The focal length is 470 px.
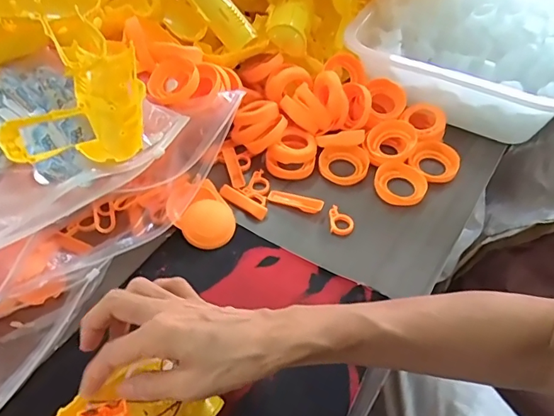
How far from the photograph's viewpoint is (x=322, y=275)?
45.2 centimetres

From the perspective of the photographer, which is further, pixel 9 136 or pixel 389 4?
pixel 389 4

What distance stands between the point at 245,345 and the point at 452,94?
0.410 metres

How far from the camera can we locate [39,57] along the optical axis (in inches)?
19.08

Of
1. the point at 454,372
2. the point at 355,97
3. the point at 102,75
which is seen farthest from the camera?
the point at 355,97

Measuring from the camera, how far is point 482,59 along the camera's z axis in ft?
1.933

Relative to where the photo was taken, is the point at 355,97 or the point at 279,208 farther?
the point at 355,97

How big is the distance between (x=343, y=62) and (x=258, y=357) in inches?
17.20

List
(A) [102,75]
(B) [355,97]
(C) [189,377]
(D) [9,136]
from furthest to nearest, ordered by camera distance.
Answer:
(B) [355,97]
(A) [102,75]
(D) [9,136]
(C) [189,377]

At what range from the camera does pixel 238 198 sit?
0.511 m

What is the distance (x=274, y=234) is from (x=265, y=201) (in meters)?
0.047

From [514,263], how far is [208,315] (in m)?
0.522

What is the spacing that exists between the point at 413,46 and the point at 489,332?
1.362ft

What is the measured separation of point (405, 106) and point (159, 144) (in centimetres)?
31.7

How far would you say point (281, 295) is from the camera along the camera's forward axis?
0.437 m

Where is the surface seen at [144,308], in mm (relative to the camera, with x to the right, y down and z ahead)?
(-93, 71, 329)

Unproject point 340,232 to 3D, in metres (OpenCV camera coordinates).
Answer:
(0.066, 0.025, 0.490)

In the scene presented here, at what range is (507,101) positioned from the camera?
1.705 ft

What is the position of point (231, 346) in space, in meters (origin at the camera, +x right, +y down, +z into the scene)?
(-0.029, 0.089, 0.301)

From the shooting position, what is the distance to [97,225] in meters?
0.480

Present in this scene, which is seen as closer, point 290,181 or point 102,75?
point 102,75

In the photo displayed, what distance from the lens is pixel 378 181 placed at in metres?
0.524

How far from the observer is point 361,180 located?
53.6cm
